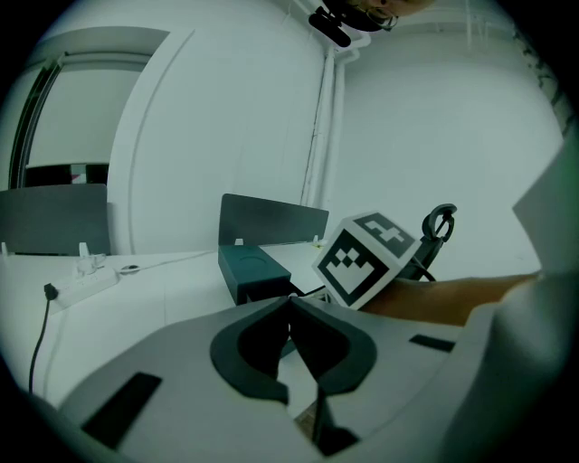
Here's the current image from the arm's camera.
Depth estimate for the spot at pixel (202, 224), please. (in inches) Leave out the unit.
22.7
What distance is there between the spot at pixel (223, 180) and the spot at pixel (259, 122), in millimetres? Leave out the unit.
383
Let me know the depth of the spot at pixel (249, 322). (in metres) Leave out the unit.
0.066
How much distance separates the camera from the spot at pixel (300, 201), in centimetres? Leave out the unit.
100.7
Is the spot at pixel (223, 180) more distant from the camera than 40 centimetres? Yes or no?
Yes.
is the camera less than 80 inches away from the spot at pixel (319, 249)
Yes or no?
Yes.
